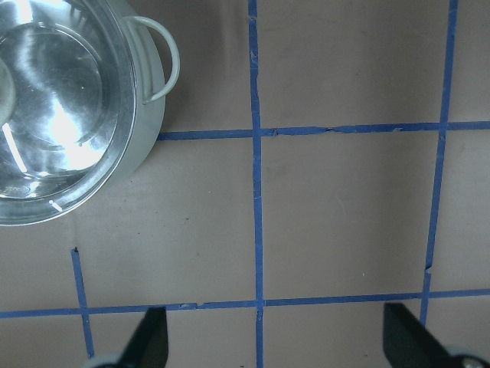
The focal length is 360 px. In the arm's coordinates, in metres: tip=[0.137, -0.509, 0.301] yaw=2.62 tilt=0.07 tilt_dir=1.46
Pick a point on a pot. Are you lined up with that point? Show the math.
Pot: pixel (84, 88)
Where the gripper would land: (249, 188)
Error right in the image ~ -0.179 m
Error up in the image ~ 0.124 m
Image right, in the arm's axes = (cos(yaw), sin(yaw)) = (cos(2.62), sin(2.62)) = (-0.867, 0.498)
Image up, in the arm's axes = (-sin(yaw), cos(yaw)) = (-0.498, -0.867)
Move = error right * image right + error up * image up = -0.179 * (-0.867, 0.498) + 0.124 * (-0.498, -0.867) = (0.093, -0.197) m
Target = tip + move = (0.137, -0.509) + (0.093, -0.197) = (0.230, -0.706) m
Distance to move = sqrt(0.093**2 + (-0.197)**2) = 0.218 m
Lined up (within 0.02 m)? 0.218 >= 0.02, so no
